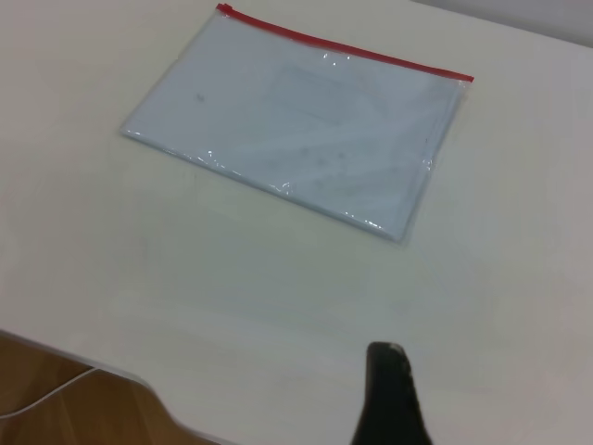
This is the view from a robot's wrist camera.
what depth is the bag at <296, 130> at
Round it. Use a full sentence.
Along the camera's viewing axis, the bag at <296, 130> is 61cm out.
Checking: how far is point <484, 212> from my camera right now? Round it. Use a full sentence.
The scene depth at point <484, 212> is 57cm.
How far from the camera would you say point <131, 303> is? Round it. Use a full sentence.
Along the camera's viewing axis, point <131, 303> is 49cm out.
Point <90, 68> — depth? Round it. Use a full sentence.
Seen from the camera, point <90, 68> lies at a depth of 64cm.
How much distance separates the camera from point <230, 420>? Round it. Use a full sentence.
Measured from the camera, point <230, 420> is 45cm away.
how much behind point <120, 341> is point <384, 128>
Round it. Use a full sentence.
In this image, point <384, 128> is behind point <120, 341> by roughly 14cm.
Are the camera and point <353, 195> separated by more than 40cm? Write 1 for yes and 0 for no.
1
